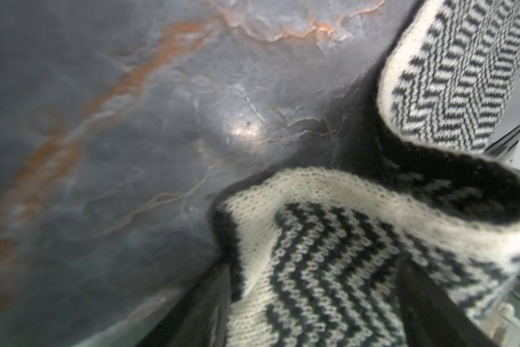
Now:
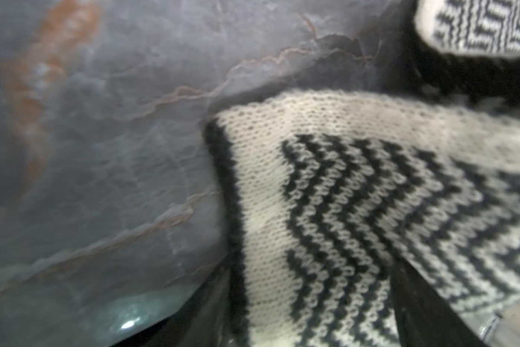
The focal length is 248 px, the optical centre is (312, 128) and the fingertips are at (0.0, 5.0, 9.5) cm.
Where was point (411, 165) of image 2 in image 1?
[375, 232]
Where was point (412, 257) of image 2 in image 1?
[376, 316]
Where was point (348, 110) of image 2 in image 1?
[328, 183]
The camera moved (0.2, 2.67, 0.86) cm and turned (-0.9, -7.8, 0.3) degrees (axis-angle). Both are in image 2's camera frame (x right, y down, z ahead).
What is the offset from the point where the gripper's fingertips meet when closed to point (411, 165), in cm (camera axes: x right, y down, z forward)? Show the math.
Match in image 1: (375, 232)
Lens distortion: small, but non-square pixels can throw off triangulation
Depth ≈ 7.7 cm
Right of the camera = (x − centre x) × depth ÷ focal length = (411 − 312) × 7.7 ÷ 248 = 3.1 cm
Down from the camera = (y − centre y) × depth ÷ focal length = (165 − 128) × 7.7 ÷ 248 = 1.1 cm
From the fingertips = (right, down, depth) − fingertips = (3.1, 1.1, 7.7) − (0.0, 5.0, 9.5) = (3.1, -3.9, -1.8) cm
Between the fingers? no
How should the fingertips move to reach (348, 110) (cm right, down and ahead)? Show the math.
Match in image 1: (328, 183)
Lens distortion: small
Without the rotation = (328, 183) rotated by (0.9, 7.8, -0.3) degrees = (363, 180)
Disparity in y = 180 − 110 = 70 px
Pixels from centre = 180 − 128 = 52 px
Depth = (focal length × move down − pixels from centre × move ahead) ÷ disparity = (248 × 2.67 − 52 × 0.86) ÷ 70 = (662.16 − 44.72) ÷ 70 = 617.44 ÷ 70 = 8.8 cm
Right of the camera = (x − centre x) × depth ÷ focal length = (348 − 312) × 8.8 ÷ 248 = 1.3 cm
Down from the camera = (y − centre y) × depth ÷ focal length = (110 − 128) × 8.8 ÷ 248 = -0.6 cm
From the fingertips = (right, down, depth) − fingertips = (1.3, -0.6, 8.8) − (0.0, 5.0, 9.5) = (1.3, -5.6, -0.7) cm
Between the fingers? no
